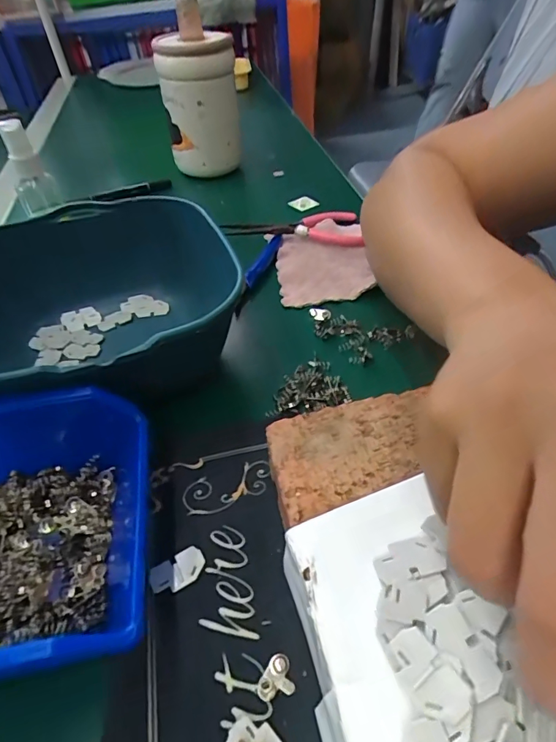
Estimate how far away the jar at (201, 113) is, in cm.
53.2
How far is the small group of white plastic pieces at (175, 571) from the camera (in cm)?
21.3
